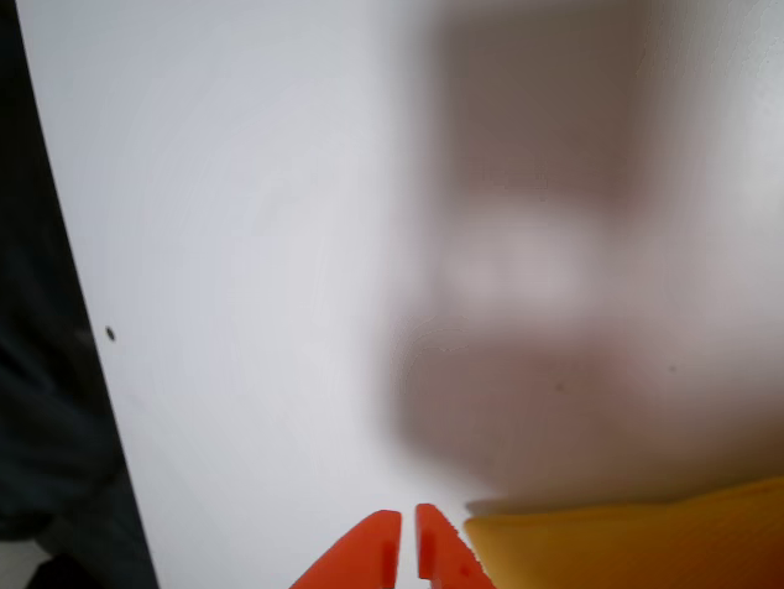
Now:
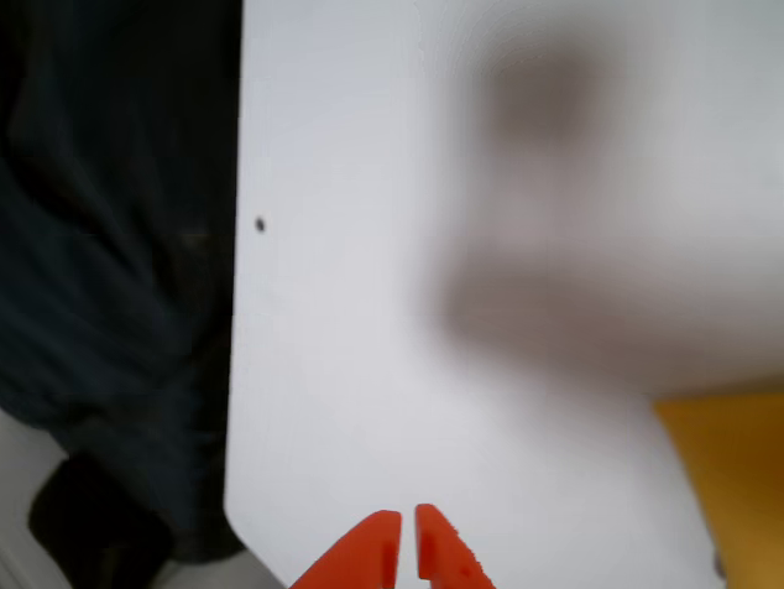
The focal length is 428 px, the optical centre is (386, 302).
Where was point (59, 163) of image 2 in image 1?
out of view
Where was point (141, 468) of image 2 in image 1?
[114, 565]
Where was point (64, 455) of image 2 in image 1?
[48, 557]
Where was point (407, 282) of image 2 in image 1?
[246, 387]
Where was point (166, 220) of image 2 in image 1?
[55, 324]
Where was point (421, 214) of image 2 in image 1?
[236, 315]
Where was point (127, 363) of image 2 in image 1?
[59, 469]
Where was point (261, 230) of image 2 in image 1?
[112, 339]
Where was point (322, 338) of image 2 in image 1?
[193, 448]
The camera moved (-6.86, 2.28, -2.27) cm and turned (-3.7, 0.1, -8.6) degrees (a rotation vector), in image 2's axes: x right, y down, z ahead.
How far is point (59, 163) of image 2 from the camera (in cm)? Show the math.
Same point in image 1: out of view, so can't triangulate
Depth by eye ~ 30.1 cm
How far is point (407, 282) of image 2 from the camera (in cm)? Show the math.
Same point in image 1: (246, 387)
Lens distortion: small
With the camera's turn undone = (246, 387) rotated by (3.7, -0.1, 8.6) degrees = (237, 337)
Disparity in x = 237 - 407 = -170 px
Pixels from centre = 237 - 386 = -149 px
Depth = (focal length * move right - pixels from centre * move ahead) / disparity = (428 * (-6.86) - (-149) * (-2.27)) / (-170) = (-2936.08 - 338.23) / (-170) = -3274.31 / (-170) = 19.3 cm
